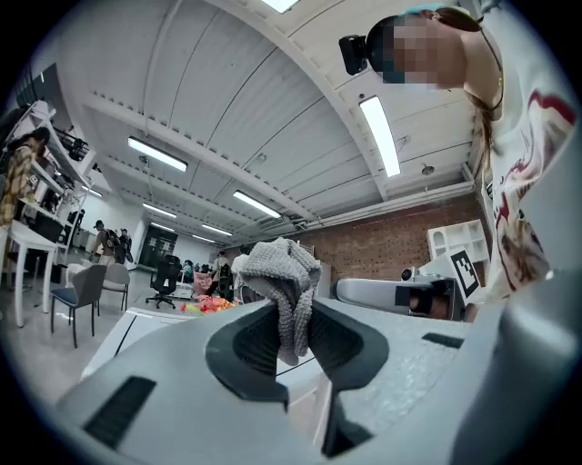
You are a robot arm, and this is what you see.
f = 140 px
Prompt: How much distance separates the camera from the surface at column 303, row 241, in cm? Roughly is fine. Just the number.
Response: 421

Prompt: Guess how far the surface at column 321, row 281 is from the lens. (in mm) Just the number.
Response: 2820

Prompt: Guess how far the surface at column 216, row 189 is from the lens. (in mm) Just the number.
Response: 3188

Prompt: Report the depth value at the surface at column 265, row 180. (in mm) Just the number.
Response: 2783

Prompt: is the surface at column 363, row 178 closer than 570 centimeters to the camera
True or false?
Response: True.

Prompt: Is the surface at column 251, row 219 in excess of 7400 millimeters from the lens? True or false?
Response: False.

